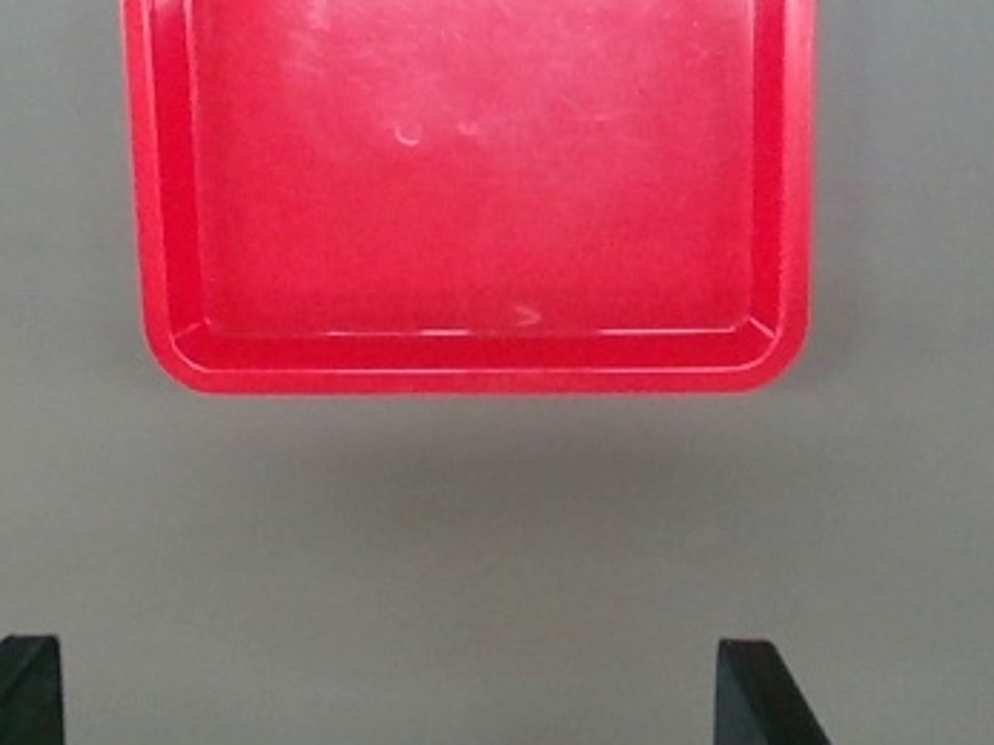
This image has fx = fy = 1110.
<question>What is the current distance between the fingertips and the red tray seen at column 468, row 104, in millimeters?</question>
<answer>432mm</answer>
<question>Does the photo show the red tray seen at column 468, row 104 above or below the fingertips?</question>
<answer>above</answer>
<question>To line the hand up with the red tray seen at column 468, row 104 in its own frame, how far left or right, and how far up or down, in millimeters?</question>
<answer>13mm to the right, 98mm up</answer>
